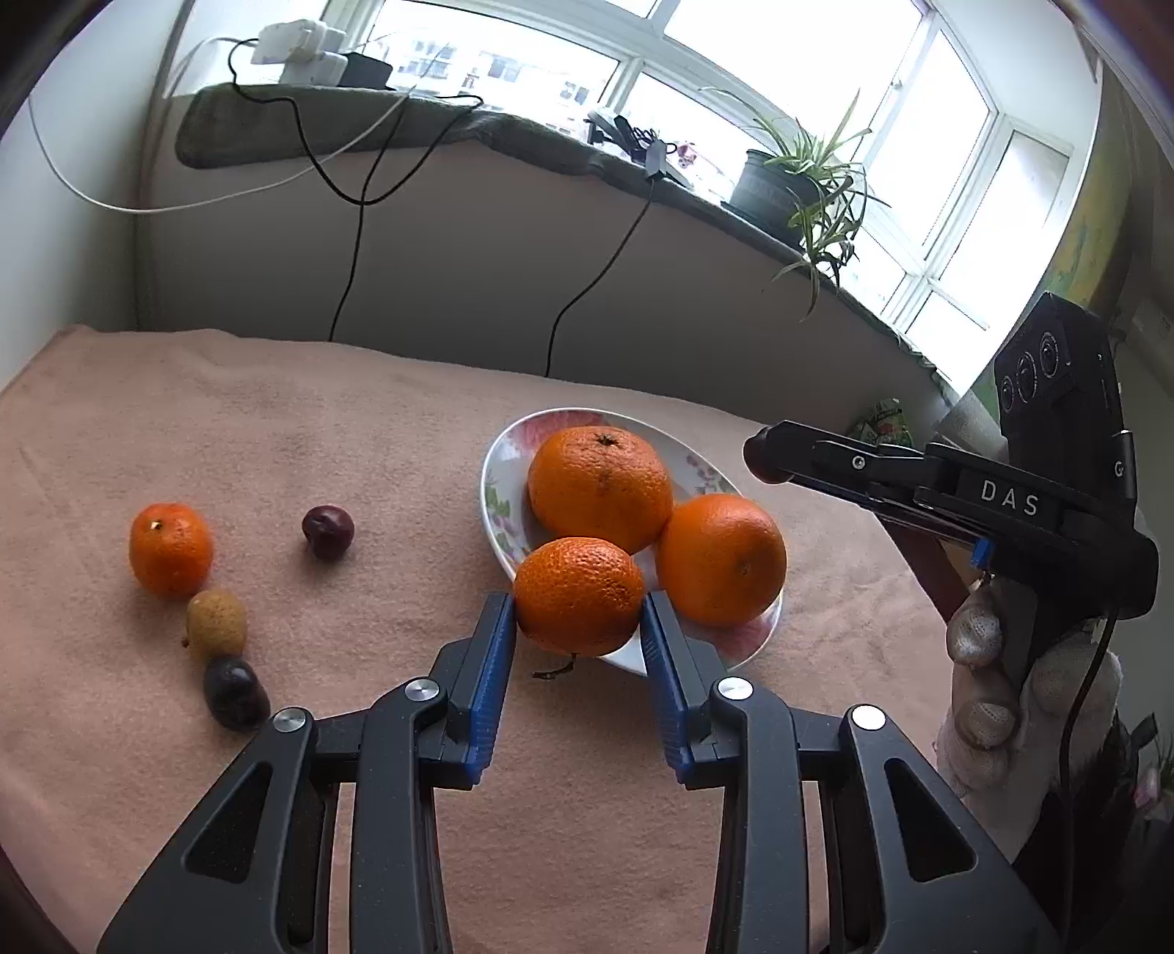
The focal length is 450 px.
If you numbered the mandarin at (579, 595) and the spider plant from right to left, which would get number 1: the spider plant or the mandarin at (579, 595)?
The spider plant.
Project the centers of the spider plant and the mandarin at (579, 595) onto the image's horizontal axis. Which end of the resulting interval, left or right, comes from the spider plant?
Right.
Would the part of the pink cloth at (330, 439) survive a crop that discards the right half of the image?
Yes.
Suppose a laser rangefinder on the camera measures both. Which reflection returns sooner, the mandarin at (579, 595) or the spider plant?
The mandarin.
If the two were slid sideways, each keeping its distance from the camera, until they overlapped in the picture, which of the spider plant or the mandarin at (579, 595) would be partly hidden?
The spider plant.
